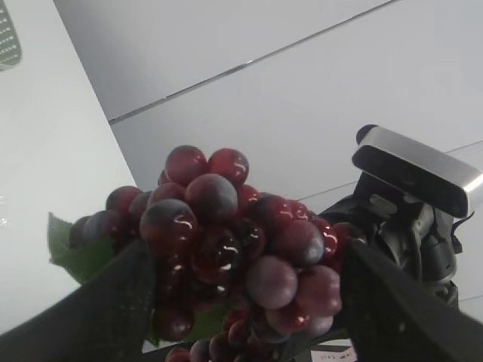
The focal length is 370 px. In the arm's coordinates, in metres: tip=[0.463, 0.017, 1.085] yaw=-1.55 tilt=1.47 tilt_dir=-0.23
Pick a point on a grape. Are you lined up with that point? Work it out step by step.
Grape: at (270, 282)
Going straight down, the gripper lands: left of the image
Offset right in the image ≈ 0.017 m
Offset up in the image ≈ 0.011 m
Image right, in the arm's axes = (cos(yaw), sin(yaw)) = (cos(-1.55), sin(-1.55)) = (0.021, -1.000)
Image up, in the arm's axes = (-sin(yaw), cos(yaw)) = (1.000, 0.021)
Move = offset right × image right + offset up × image up = 0.017 × (0.021, -1.000) + 0.011 × (1.000, 0.021) = (0.011, -0.017) m
New position = tip + move = (0.463, 0.017) + (0.011, -0.017) = (0.474, 0.000) m
Distance to move = √(0.011² + (-0.017)²) = 0.02025 m
Lined up (within 0.02 m)? 0.02025 ≥ 0.02, so no
